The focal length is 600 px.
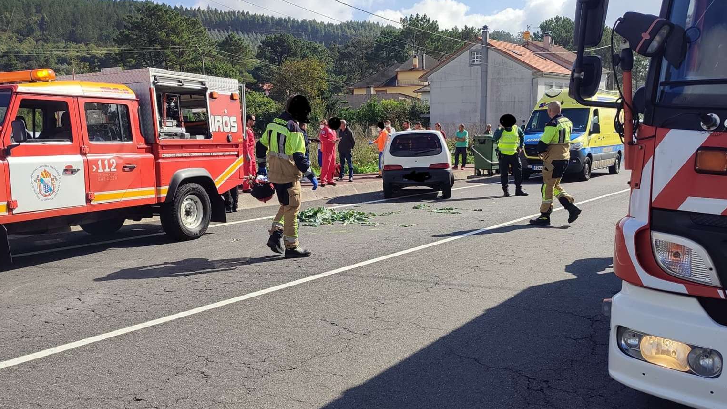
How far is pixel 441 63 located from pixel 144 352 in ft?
162

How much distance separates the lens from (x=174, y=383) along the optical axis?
3982 mm

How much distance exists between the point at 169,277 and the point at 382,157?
28.7ft

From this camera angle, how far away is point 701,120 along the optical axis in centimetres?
286

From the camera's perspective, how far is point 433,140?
14.2 meters

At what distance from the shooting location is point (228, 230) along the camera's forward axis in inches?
395

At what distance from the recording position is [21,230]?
276 inches

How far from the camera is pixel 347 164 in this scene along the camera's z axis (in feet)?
59.1

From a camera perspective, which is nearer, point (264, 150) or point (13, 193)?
point (13, 193)

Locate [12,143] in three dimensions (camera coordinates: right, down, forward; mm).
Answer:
(-4011, -700, 6794)

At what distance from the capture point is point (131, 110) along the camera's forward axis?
8.28m

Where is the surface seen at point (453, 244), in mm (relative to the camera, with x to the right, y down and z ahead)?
(1279, 574, 8621)

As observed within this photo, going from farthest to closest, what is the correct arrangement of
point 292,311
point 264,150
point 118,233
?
point 118,233 → point 264,150 → point 292,311

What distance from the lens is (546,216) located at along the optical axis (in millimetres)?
10073

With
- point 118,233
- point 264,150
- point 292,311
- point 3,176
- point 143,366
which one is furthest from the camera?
point 118,233

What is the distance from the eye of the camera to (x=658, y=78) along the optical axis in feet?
10.4

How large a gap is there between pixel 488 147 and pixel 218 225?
12196 millimetres

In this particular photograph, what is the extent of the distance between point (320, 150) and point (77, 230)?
357 inches

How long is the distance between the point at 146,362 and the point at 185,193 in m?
4.87

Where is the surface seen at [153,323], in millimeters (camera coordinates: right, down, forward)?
(-1816, 1031, 5152)

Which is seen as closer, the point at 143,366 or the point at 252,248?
the point at 143,366

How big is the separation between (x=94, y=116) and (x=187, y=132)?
1.65 meters

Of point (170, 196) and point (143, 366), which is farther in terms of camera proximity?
point (170, 196)
